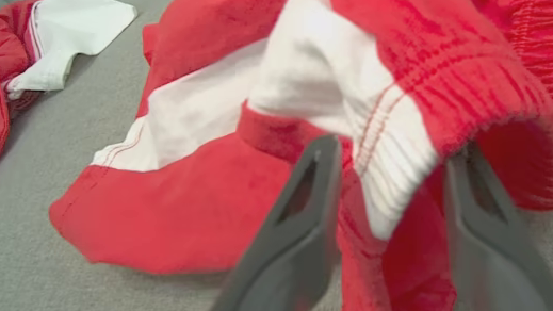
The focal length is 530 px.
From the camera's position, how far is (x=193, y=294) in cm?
22.7

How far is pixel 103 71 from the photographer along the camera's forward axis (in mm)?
437

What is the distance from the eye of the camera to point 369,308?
12.2cm

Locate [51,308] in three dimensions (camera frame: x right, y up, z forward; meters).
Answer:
(-0.110, -0.076, 0.293)

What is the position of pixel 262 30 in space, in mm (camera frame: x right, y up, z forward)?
(-5, 46, 195)

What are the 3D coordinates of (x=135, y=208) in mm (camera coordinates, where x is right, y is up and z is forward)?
(-55, -21, 227)

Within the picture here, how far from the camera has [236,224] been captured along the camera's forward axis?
7.30 inches

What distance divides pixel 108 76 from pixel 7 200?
0.110 metres

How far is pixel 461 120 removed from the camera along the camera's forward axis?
0.091 m

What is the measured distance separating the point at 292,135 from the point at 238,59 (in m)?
0.076

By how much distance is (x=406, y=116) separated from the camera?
0.097 m

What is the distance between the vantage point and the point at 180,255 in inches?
8.14

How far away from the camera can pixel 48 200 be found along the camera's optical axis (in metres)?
0.357

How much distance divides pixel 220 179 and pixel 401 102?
10.4 cm

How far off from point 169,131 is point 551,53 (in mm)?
151

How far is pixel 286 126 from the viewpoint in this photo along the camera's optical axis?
13.8 cm

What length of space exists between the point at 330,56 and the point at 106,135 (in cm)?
27.2
